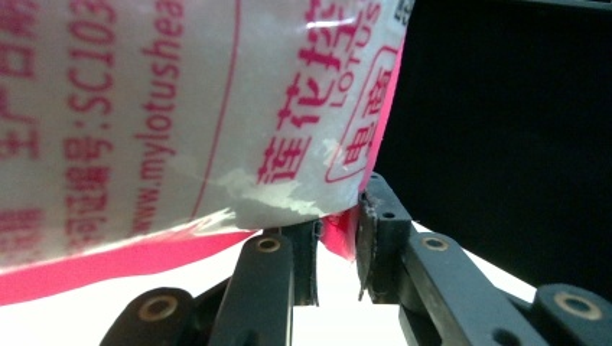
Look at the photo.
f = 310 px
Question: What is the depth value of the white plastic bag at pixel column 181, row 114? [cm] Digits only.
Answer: 4.7

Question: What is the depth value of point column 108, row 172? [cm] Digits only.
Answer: 4.7

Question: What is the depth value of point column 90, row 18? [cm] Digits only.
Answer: 3.7

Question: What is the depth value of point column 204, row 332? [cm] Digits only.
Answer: 6.0

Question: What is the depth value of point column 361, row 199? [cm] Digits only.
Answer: 8.5

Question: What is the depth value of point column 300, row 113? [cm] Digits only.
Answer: 5.7

